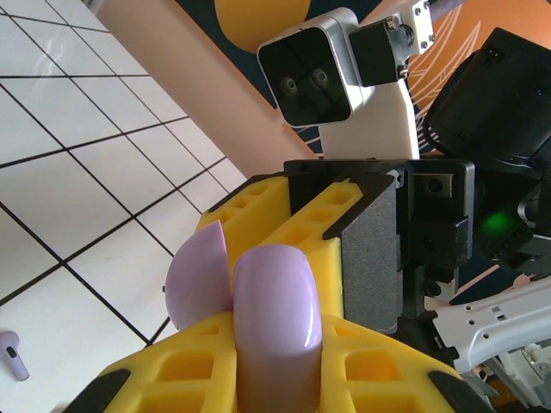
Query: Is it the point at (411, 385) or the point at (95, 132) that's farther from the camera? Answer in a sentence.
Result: The point at (95, 132) is farther.
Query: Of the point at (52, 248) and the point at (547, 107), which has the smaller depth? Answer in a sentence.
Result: The point at (547, 107) sits closer.
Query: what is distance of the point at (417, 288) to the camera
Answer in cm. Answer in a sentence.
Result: The depth is 14.4 cm.
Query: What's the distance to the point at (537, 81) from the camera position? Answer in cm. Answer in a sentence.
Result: Its depth is about 16.0 cm.
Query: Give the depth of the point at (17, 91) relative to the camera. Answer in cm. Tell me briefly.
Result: Looks like 36.1 cm.
